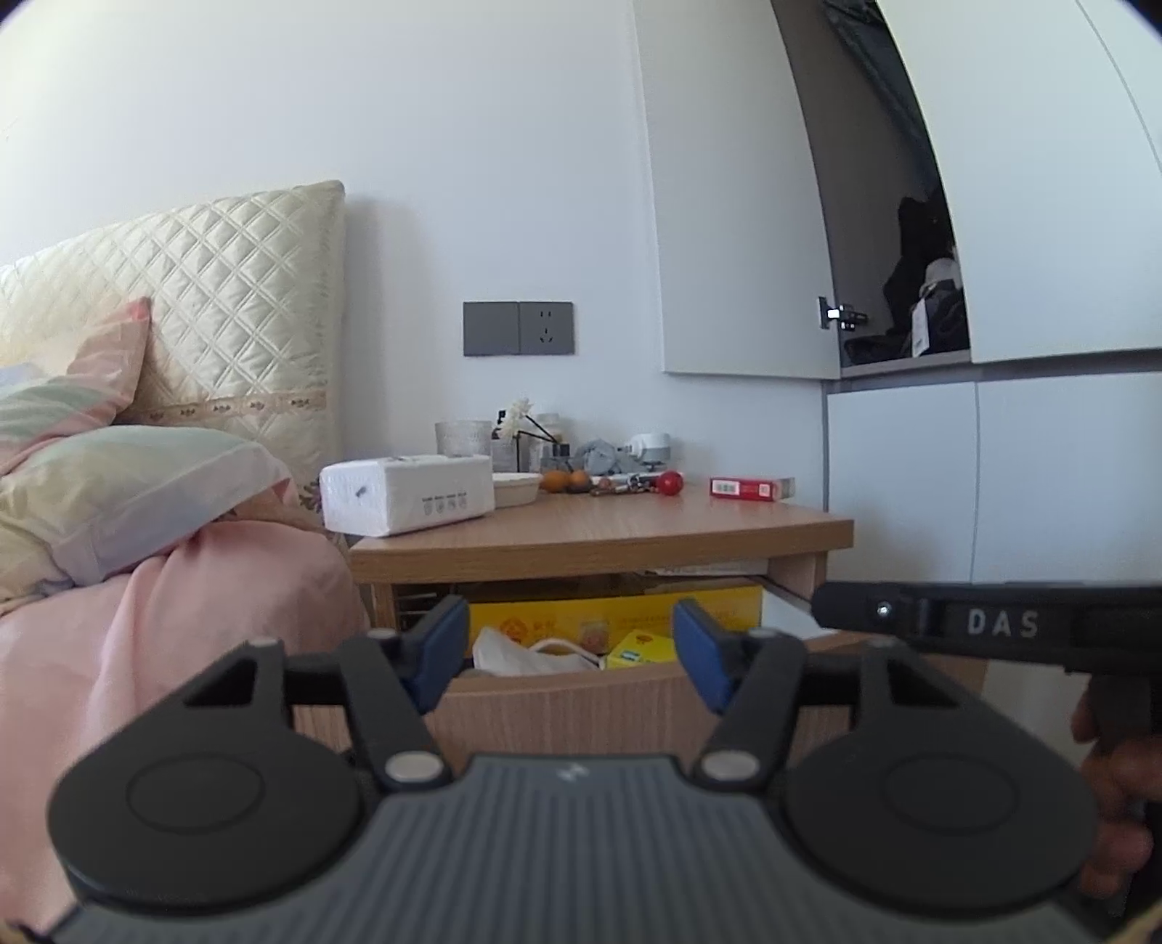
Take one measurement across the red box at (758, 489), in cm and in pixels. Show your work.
Physical size ≈ 9.5 cm
Edges: (709, 488), (794, 490)
Apparent size = √((794 - 709)² + (490 - 488)²) = 85 px
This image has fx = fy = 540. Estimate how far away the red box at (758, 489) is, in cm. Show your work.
Depth = focal length × physical size / apparent size = 540 × 9.5 / 85 = 60.4 cm
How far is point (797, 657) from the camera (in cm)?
9.0
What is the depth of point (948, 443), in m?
0.613
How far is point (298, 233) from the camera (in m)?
0.613
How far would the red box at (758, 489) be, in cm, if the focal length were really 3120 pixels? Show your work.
Depth = focal length × physical size / apparent size = 3120 × 9.5 / 85 = 348.7 cm
